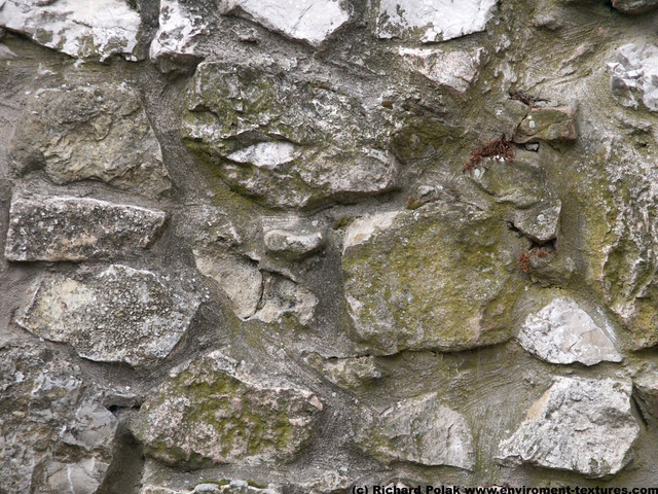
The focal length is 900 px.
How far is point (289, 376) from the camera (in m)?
1.439
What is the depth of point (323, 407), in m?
1.437
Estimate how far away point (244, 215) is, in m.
1.446
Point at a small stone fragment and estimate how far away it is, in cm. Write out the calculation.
Location: (225, 417)
Endpoints: (137, 419), (318, 415)
Size in the image = sqrt((318 - 137)^2 + (419 - 415)^2) = 181 px
Actual size ≈ 28.7 cm
Depth = focal length * actual size / size in the image = 900 * 28.7 / 181 = 142.7 cm
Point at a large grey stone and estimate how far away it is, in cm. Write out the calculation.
Location: (286, 138)
Endpoints: (185, 103), (395, 175)
Size in the image = sqrt((395 - 185)^2 + (175 - 103)^2) = 222 px
Actual size ≈ 34.7 cm
Depth = focal length * actual size / size in the image = 900 * 34.7 / 222 = 140.7 cm
